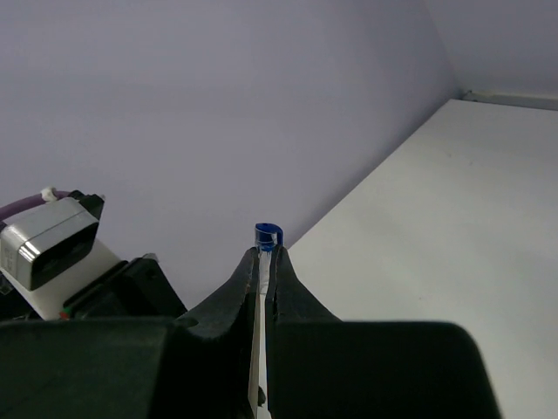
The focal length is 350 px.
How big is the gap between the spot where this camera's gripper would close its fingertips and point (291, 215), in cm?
57.9

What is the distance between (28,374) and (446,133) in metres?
0.728

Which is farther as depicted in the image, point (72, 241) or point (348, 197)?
point (348, 197)

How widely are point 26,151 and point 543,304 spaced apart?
729 mm

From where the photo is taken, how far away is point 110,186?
1.966 feet

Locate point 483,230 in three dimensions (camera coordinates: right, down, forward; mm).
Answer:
(277, 25, 467)

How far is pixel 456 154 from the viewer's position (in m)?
0.601

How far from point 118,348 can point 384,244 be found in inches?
22.22

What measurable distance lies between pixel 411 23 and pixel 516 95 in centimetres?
23.5

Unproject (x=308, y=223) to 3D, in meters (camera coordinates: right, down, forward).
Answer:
(0.059, 0.024, 0.745)

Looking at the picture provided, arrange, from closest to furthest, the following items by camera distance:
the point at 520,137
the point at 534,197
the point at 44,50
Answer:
the point at 534,197 → the point at 44,50 → the point at 520,137

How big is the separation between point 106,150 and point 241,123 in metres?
0.233

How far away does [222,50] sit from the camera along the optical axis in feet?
1.883

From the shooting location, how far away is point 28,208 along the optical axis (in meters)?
0.192

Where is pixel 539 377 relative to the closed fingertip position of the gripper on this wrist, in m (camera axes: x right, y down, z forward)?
(0.251, 0.138, 0.175)

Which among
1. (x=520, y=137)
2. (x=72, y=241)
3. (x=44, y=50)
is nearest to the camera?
(x=72, y=241)

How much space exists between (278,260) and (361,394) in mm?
97

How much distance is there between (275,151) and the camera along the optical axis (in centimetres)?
66.6

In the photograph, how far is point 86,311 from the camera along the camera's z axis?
19.8 centimetres

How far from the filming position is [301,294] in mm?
94

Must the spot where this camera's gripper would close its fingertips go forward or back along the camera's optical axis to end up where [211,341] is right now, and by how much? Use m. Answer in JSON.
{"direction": "back", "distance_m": 0.107}

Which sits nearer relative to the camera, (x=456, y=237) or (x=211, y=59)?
(x=456, y=237)

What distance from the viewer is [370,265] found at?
1.808 ft

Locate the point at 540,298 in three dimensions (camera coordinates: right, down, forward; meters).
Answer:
(0.280, 0.094, 0.367)

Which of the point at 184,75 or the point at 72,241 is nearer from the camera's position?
the point at 72,241

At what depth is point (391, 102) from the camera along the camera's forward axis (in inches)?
27.52

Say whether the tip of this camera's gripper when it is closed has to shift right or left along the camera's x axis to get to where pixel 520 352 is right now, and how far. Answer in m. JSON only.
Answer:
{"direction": "right", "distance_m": 0.249}
